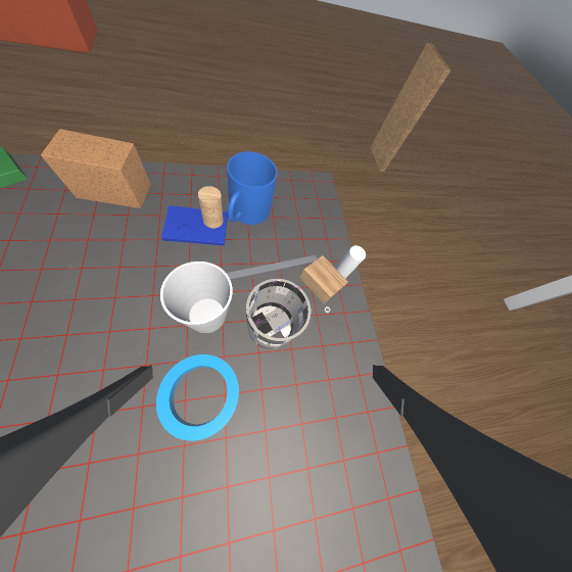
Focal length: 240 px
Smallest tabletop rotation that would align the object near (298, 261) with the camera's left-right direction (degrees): 18
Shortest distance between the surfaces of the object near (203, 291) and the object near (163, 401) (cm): 3.4
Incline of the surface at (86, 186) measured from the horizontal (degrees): 90
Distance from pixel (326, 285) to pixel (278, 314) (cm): 9.9
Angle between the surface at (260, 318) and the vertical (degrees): 89
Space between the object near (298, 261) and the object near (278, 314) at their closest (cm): 6.3
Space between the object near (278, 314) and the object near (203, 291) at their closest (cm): 2.1
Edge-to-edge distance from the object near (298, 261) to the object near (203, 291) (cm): 2.3
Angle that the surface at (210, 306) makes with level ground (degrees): 0
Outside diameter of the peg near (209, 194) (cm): 3.8
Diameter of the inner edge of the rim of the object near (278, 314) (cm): 8.1
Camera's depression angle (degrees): 64
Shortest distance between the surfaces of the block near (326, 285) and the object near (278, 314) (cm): 6.5
